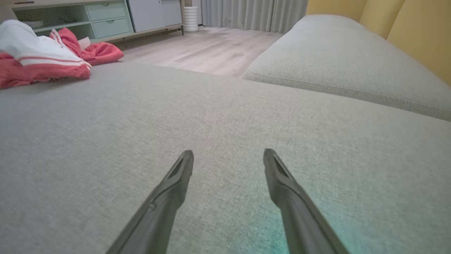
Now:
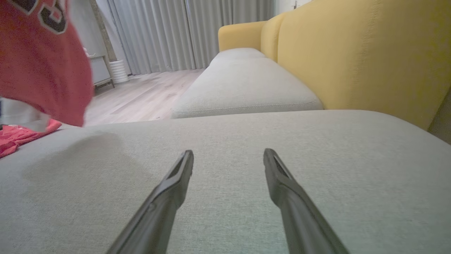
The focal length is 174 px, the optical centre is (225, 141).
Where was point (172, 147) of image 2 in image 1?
[266, 129]
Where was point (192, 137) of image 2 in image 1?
[298, 120]
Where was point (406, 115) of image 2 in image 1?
out of view
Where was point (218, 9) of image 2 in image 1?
out of view
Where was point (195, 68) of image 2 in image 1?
[269, 31]
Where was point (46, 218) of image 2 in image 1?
[53, 195]
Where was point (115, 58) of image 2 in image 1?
[191, 4]
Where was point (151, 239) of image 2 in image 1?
on the gripper
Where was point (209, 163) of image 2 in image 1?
[348, 191]
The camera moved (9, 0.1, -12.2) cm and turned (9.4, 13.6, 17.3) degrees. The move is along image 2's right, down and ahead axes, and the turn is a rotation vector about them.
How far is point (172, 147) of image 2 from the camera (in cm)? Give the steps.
Same point in image 1: (266, 129)
Lens distortion: small
Without the rotation = (266, 129) rotated by (-9.4, -13.6, -17.3) degrees = (223, 152)
Shift in x = 223 - 172 = 51 px
Pixels from centre = 223 - 225 = -2 px
Depth = (focal length · move right - pixels from centre · move ahead) / shift = (174 · 9 - (-2) · (-12.2)) / 51 = (1566 - 24.4) / 51 = 1541.6 / 51 = 30.2 cm
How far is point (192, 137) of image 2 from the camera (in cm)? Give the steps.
Same point in image 1: (298, 120)
Lens distortion: small
Without the rotation = (298, 120) rotated by (-9.4, -13.6, -17.3) degrees = (248, 136)
Shift in x = 248 - 192 = 56 px
Pixels from centre = 248 - 225 = 23 px
Depth = (focal length · move right - pixels from centre · move ahead) / shift = (174 · 9 - 23 · (-12.2)) / 56 = (1566 - (-280.6)) / 56 = 1846.6 / 56 = 33.0 cm
